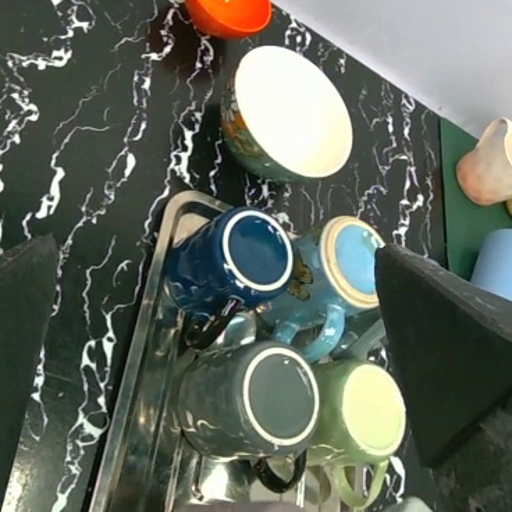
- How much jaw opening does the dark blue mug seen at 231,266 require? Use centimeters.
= 8.0
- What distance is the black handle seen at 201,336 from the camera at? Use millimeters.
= 455
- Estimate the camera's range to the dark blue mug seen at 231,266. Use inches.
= 17.0
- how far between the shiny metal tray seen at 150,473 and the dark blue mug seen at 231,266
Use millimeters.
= 173
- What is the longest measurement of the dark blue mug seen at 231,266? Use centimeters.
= 11.5
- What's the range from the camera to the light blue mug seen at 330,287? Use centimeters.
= 45.0
